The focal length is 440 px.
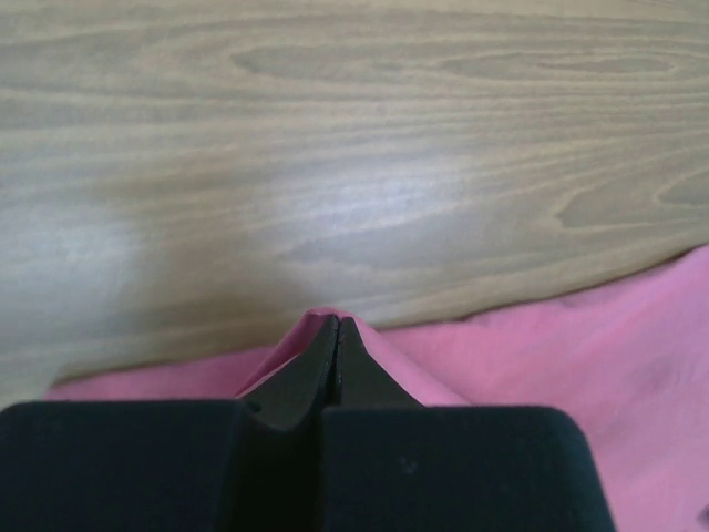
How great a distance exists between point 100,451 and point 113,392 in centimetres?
18.7

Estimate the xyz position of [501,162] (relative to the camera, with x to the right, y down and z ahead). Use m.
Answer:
(0.088, -0.067, 0.265)

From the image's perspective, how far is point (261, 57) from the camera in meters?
0.203

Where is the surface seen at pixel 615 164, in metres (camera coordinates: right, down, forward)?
(0.184, -0.076, 0.306)

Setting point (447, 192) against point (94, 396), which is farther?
point (447, 192)

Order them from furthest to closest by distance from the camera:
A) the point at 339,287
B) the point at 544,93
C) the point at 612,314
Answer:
1. the point at 612,314
2. the point at 544,93
3. the point at 339,287

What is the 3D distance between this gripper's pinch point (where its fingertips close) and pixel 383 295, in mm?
95

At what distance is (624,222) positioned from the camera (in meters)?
0.316

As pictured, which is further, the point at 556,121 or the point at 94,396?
the point at 556,121

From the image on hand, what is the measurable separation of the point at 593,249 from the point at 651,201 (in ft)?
0.233

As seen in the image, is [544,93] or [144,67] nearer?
[144,67]

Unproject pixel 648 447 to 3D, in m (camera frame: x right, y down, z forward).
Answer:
(0.234, 0.141, 0.344)

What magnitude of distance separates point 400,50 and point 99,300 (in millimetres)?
193

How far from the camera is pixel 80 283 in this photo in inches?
7.18

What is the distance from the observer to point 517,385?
282mm

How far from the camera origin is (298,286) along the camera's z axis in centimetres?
22.1

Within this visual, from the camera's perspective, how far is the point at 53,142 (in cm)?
17.4

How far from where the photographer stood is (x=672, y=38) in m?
0.319

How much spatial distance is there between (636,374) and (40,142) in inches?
15.79

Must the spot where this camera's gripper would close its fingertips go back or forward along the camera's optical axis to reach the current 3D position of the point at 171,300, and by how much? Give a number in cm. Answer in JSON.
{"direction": "forward", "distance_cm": 4.9}

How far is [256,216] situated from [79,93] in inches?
3.42

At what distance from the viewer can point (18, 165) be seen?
0.170 metres

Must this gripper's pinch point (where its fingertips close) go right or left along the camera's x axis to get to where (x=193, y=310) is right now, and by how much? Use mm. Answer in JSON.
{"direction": "left", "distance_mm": 70}

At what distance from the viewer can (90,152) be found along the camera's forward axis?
0.587 feet

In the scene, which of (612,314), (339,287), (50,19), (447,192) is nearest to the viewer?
(50,19)

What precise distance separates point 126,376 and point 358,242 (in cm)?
12.7

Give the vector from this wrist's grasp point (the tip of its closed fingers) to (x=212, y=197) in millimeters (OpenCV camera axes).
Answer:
(-61, -53, 51)
